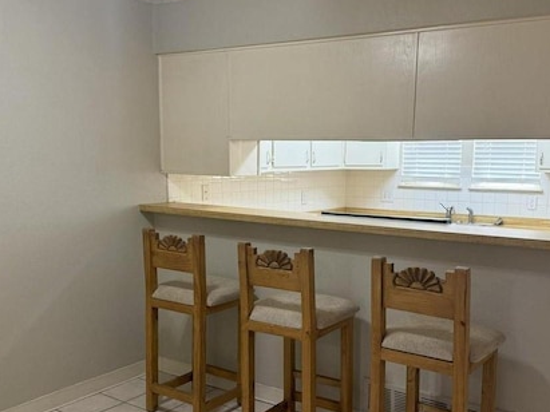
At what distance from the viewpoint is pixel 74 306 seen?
3.55 metres

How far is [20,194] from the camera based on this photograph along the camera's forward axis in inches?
128

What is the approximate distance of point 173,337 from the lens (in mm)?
3963

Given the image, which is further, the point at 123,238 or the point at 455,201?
the point at 455,201

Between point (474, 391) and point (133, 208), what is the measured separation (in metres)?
2.32

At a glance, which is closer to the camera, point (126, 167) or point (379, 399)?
point (379, 399)

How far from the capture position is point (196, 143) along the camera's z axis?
382 cm

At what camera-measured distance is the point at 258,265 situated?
283cm

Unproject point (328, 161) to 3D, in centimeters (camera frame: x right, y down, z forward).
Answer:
(43, -36, 473)

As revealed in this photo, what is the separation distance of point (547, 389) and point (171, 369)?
2.39 m

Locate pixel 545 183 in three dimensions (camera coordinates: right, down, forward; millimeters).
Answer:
(2223, -183, 4774)

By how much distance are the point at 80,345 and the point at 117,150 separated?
120cm

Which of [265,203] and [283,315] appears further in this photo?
[265,203]

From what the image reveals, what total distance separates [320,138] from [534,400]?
1.72 meters

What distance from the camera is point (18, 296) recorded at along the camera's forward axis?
129 inches

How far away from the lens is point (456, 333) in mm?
2193

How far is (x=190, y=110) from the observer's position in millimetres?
3836

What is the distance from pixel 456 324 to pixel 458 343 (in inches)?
3.0

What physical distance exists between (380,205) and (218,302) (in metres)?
2.83

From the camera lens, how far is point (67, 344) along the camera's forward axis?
11.6ft

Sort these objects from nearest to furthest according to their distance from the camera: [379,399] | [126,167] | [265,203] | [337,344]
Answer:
[379,399] < [337,344] < [126,167] < [265,203]

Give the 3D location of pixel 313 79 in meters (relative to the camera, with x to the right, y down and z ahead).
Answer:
(0.22, -0.70, 3.30)

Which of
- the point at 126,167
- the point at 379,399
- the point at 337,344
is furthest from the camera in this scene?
the point at 126,167
